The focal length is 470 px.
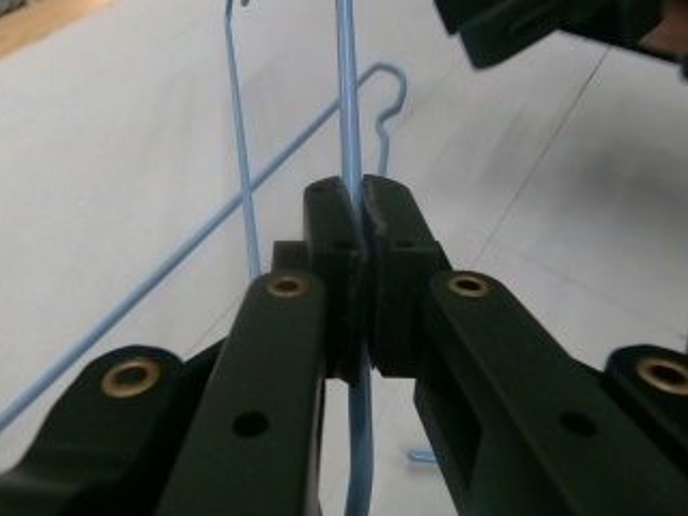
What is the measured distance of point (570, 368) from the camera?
0.063 meters

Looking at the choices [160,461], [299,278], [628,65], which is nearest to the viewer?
[160,461]

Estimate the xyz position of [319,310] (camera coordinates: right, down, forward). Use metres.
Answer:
(-0.004, 0.008, 0.075)

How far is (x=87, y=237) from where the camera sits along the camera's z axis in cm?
25.9

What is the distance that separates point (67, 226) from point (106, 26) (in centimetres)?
22.2

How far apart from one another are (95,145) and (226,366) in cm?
29.8

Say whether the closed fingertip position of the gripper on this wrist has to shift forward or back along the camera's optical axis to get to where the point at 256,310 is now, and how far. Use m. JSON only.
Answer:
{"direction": "back", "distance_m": 0.034}

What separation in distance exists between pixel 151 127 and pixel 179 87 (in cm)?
4.8

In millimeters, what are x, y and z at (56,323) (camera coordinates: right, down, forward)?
(-145, 33, 227)

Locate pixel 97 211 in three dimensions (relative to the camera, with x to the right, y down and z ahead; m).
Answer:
(-0.147, -0.028, 0.270)

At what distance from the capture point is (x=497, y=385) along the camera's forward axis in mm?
60

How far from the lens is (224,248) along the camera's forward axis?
26.1 centimetres

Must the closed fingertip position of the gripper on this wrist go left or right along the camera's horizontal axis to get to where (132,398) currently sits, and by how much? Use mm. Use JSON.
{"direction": "left", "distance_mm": 26}

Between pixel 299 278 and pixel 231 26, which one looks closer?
pixel 299 278

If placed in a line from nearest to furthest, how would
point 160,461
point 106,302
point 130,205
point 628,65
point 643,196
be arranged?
1. point 160,461
2. point 106,302
3. point 130,205
4. point 643,196
5. point 628,65

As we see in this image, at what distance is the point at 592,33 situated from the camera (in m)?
0.402

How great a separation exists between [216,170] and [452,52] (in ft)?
0.725

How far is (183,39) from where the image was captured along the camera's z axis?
380 millimetres

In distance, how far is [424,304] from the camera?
0.083 metres

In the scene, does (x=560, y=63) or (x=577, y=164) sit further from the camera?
(x=560, y=63)

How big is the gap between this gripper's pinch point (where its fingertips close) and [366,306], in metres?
0.021

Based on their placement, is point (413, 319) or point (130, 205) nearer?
point (413, 319)

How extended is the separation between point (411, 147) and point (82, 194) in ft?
0.696

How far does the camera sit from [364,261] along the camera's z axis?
0.293 feet

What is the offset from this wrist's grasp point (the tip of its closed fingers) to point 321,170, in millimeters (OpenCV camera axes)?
(-14, -51, 192)

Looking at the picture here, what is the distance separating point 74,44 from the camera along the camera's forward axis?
1.216 feet

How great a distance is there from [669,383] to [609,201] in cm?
26.6
